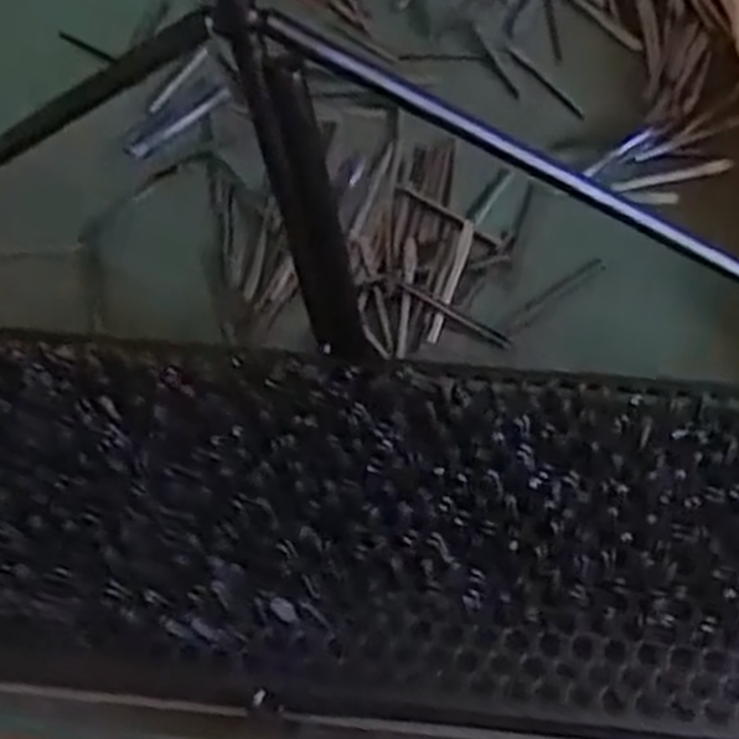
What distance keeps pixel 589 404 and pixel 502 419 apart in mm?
35

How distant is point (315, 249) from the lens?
1.175 ft

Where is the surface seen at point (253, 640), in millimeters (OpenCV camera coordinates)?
(-42, 99, 354)

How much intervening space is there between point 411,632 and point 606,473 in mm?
94

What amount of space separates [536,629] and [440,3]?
40.4cm

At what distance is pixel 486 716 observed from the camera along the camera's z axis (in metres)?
0.338

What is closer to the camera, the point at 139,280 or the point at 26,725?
the point at 139,280

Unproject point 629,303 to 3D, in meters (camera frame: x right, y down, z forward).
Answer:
(0.134, -0.033, 0.493)

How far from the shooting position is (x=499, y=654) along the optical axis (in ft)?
1.117

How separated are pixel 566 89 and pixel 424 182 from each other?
106mm

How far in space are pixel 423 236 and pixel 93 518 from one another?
0.755 feet

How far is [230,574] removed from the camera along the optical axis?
35.4 centimetres

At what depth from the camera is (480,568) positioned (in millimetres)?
347

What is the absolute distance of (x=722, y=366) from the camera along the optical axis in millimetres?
474

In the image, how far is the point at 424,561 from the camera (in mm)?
348

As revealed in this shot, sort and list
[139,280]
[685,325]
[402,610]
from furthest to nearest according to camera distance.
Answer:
[139,280] > [685,325] > [402,610]

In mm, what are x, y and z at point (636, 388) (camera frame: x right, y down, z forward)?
(108, 8, 383)

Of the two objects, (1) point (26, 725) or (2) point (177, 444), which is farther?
(1) point (26, 725)

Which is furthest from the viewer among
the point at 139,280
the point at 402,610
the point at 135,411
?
the point at 139,280

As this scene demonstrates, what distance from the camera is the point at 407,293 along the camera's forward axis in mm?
495

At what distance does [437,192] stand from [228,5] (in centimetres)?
26.6

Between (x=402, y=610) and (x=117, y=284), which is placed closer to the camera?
(x=402, y=610)

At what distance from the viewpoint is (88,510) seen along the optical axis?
37.1 centimetres
